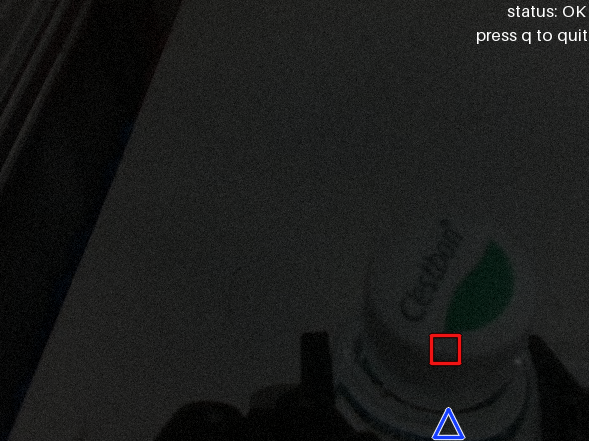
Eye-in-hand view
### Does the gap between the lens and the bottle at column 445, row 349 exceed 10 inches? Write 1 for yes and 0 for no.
0

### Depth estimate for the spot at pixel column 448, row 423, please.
6.0 inches.

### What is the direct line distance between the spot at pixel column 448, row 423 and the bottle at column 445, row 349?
0.8 inches.

